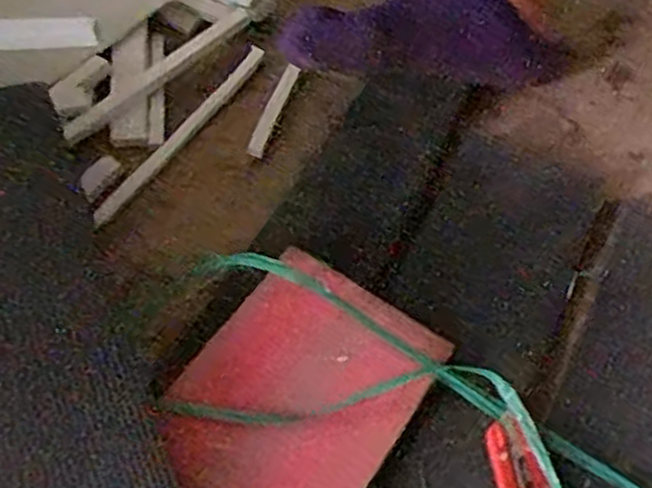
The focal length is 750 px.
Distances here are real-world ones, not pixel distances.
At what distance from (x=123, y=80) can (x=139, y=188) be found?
99mm

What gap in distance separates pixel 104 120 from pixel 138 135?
28 millimetres

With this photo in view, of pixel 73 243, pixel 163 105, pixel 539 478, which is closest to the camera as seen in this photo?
pixel 539 478

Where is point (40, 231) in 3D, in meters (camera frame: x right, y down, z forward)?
(-0.193, -0.009, 0.521)

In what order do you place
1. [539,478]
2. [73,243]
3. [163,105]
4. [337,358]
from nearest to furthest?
1. [539,478]
2. [337,358]
3. [73,243]
4. [163,105]

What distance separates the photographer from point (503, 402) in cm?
45.0

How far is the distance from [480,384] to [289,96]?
0.279m

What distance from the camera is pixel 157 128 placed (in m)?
0.582

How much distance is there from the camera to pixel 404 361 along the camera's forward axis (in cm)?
46.3

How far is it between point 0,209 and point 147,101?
0.142 m

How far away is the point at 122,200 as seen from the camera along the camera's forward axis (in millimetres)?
552

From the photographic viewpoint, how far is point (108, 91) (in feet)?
1.932

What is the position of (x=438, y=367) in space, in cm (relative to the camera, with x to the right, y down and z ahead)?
(6.8, 7.5, 46.0)

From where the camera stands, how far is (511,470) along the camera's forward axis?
0.426 meters

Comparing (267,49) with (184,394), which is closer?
(184,394)

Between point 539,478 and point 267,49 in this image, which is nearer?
point 539,478

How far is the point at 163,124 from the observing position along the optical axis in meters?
0.585

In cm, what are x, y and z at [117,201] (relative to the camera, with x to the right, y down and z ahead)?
(-15.0, -3.1, 55.0)

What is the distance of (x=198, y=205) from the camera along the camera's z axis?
55.8 cm

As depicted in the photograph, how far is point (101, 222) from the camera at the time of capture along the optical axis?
1.782 ft

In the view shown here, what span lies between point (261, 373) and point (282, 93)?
242mm

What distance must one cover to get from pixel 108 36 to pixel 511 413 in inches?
16.49

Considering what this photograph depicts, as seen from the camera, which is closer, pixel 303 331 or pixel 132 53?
pixel 303 331
